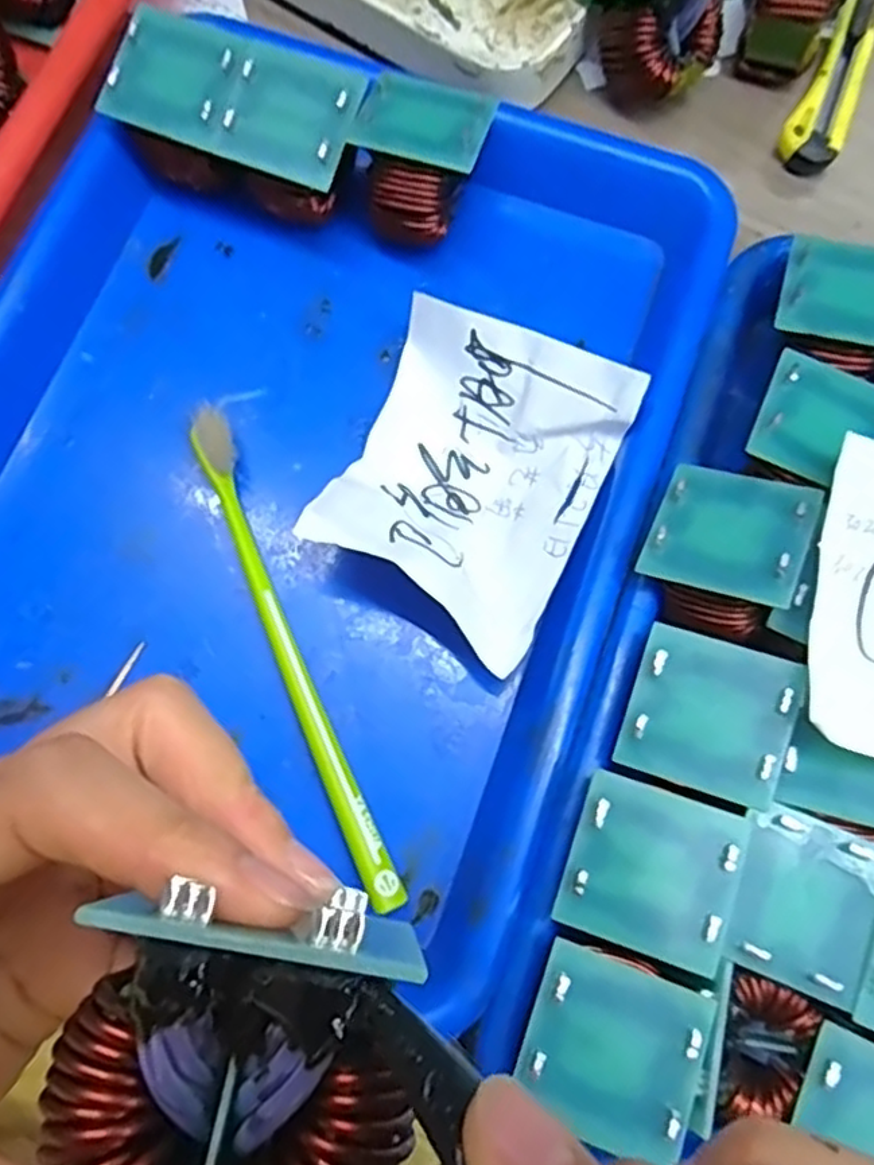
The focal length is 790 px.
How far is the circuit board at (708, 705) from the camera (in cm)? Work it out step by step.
Edge pixels: (630, 695), (790, 745)
True size parallel to the image plane ≈ 5.0 cm
Size in pixels = sqrt((790 - 630)^2 + (745 - 695)^2) = 168 px
Depth = focal length * true size / size in pixels = 790 * 5.0 / 168 = 23.5 cm
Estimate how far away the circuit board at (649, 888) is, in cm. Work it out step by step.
Edge pixels: (570, 847), (734, 901)
True size parallel to the image plane ≈ 4.9 cm
Size in pixels = sqrt((734 - 570)^2 + (901 - 847)^2) = 173 px
Depth = focal length * true size / size in pixels = 790 * 4.9 / 173 = 22.4 cm
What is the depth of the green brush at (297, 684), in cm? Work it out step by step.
Edge pixels: (201, 409), (393, 912)
True size parallel to the image plane ≈ 19.1 cm
Size in pixels = sqrt((393 - 201)^2 + (912 - 409)^2) = 538 px
Depth = focal length * true size / size in pixels = 790 * 19.1 / 538 = 28.0 cm
